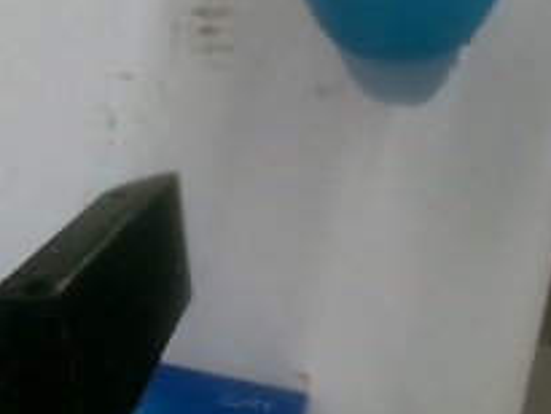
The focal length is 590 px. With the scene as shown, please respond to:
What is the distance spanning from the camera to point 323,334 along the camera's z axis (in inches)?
14.91

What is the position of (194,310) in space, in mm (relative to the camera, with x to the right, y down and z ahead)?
(-51, 67, 393)

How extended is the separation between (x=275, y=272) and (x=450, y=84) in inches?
6.34

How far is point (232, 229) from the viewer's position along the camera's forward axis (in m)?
0.38

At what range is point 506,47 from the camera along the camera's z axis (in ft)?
1.09

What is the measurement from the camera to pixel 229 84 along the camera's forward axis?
36.8 centimetres

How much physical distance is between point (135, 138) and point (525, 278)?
0.26 m

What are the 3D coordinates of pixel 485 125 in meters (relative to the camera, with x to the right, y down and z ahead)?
(0.128, -0.050, 0.342)

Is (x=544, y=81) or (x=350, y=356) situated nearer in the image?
(x=544, y=81)

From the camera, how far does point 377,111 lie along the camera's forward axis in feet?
1.16

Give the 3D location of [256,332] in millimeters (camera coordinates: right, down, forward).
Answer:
(-11, 81, 387)

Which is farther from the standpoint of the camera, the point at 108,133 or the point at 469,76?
the point at 108,133

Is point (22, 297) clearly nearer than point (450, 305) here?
Yes

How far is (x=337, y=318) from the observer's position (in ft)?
1.23

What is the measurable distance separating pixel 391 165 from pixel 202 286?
0.14 metres

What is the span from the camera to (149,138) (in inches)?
15.04

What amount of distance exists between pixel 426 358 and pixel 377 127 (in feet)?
0.49

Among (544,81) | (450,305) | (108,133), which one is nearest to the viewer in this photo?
(544,81)

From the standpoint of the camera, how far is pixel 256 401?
366 mm

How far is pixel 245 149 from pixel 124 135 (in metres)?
0.08

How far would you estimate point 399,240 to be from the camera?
1.186 feet

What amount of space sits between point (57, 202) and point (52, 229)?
0.061 feet

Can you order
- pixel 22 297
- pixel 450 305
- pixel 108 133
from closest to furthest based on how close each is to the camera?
pixel 22 297, pixel 450 305, pixel 108 133
